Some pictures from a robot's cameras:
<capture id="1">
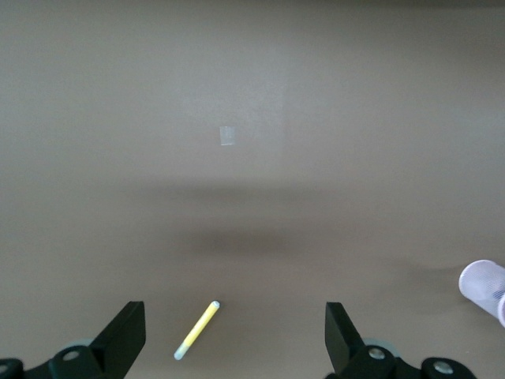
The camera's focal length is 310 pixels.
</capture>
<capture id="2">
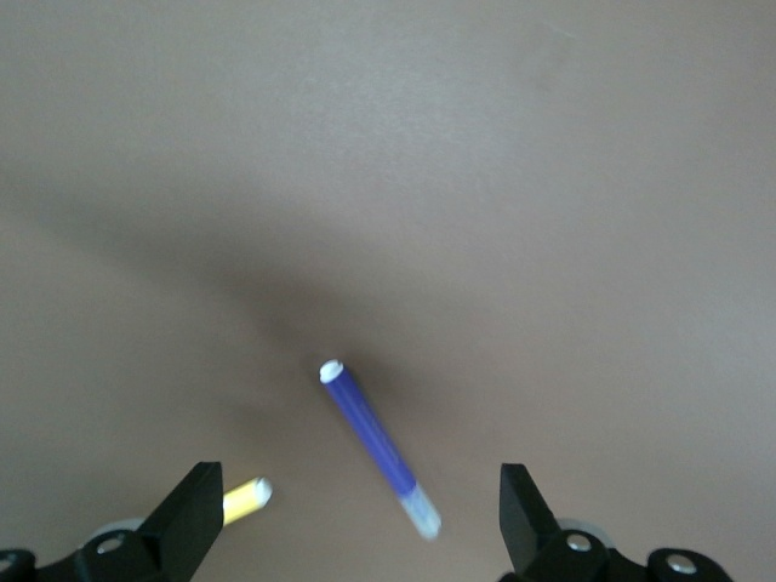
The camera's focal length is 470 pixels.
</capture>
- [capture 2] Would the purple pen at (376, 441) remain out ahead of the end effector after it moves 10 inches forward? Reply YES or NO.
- NO
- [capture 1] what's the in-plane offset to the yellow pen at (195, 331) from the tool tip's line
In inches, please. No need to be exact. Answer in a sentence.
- Slide 4 inches left and 9 inches down.
